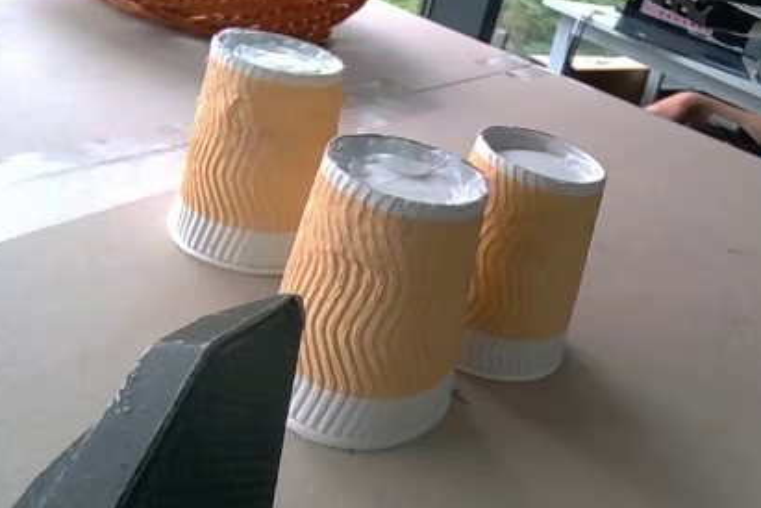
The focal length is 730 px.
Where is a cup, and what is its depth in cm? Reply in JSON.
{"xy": [271, 102], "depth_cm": 26.8}
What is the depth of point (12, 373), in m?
0.207
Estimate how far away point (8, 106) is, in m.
0.344
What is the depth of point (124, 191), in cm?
31.5
